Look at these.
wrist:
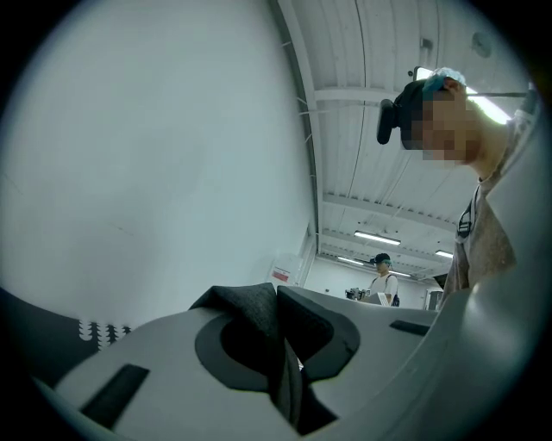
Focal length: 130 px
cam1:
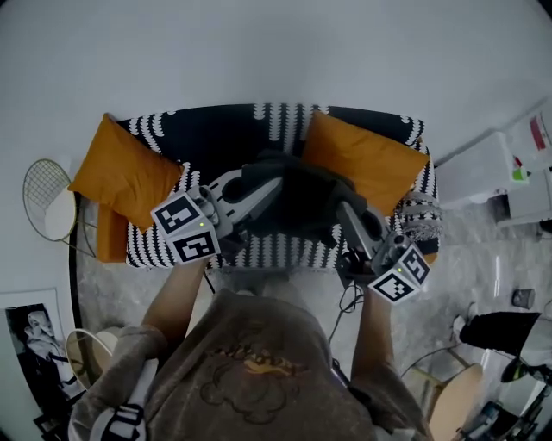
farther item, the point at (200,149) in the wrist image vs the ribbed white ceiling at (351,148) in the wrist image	the ribbed white ceiling at (351,148) in the wrist image
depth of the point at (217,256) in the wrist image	0.68 metres
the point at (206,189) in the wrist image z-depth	0.54 metres
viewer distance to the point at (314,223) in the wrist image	3.57 metres
